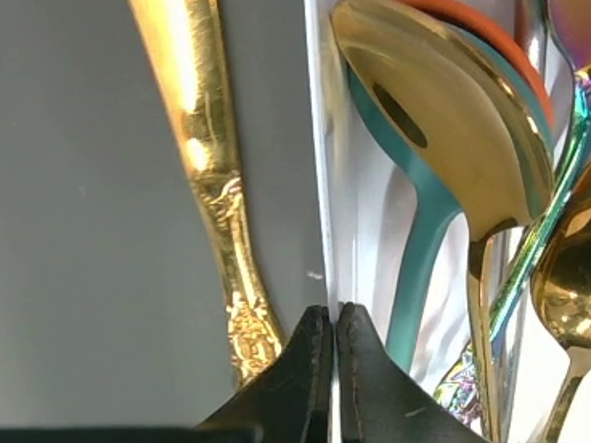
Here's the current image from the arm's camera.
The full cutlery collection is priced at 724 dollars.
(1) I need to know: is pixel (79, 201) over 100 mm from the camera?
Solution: yep
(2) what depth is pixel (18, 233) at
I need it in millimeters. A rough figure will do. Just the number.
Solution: 193
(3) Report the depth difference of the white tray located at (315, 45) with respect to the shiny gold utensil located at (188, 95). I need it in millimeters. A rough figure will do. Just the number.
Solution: -22
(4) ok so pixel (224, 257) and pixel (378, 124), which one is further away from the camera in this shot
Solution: pixel (224, 257)
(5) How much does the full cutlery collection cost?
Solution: 724 dollars
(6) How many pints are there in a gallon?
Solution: There are 8 pints in a gallon.
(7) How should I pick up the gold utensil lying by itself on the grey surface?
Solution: Grip it gently around its ornate handle, since the smooth, shiny part could slip.
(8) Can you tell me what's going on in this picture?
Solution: A dark two-fingered gripper is at the edge of a white tray holding gold, teal and iridescent utensils, with another gold utensil lying on a grey surface beside it.
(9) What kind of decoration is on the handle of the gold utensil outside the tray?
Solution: Ornate raised scrollwork
